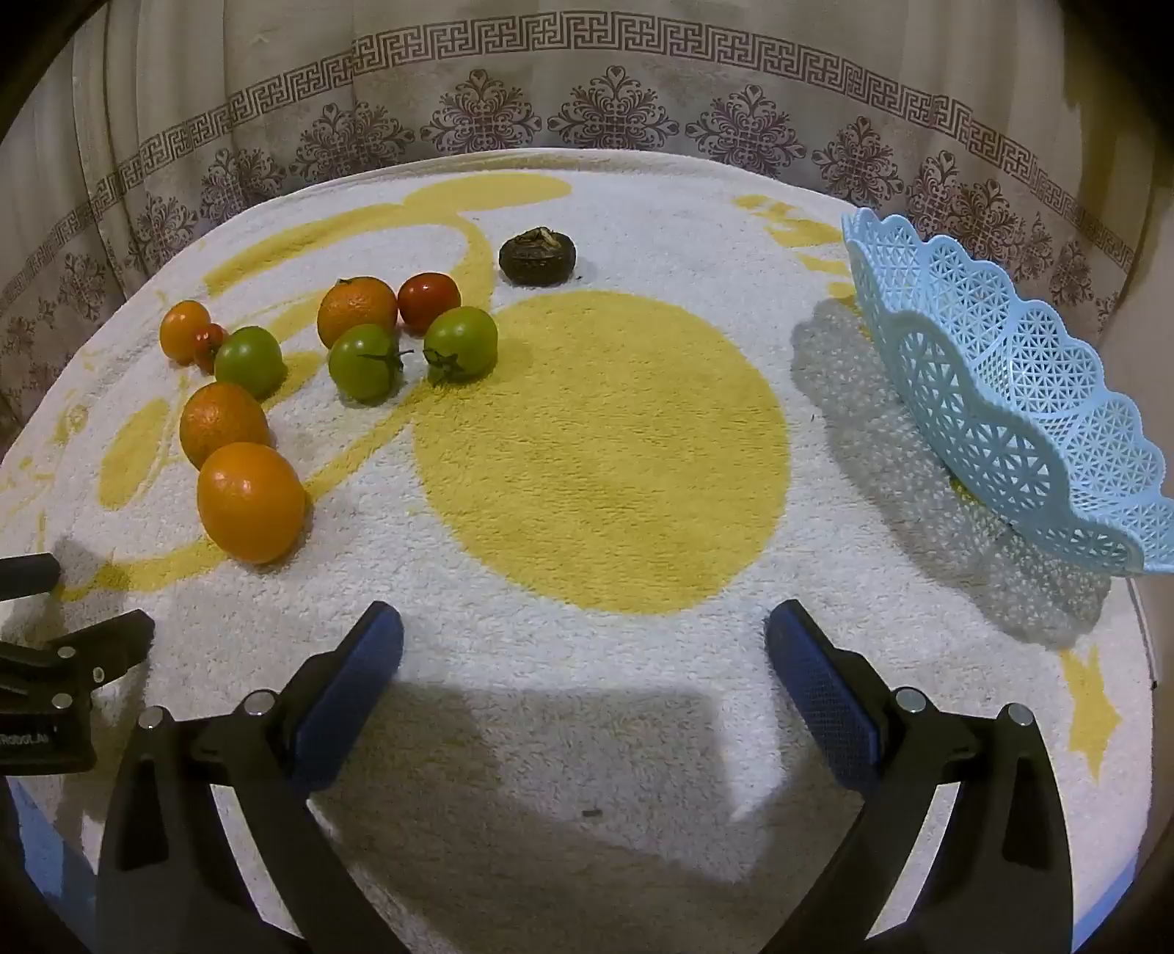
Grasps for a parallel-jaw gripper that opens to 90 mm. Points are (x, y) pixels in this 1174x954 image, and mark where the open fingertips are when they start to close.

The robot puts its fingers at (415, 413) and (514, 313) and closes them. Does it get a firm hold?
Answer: Yes

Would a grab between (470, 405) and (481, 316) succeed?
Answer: Yes

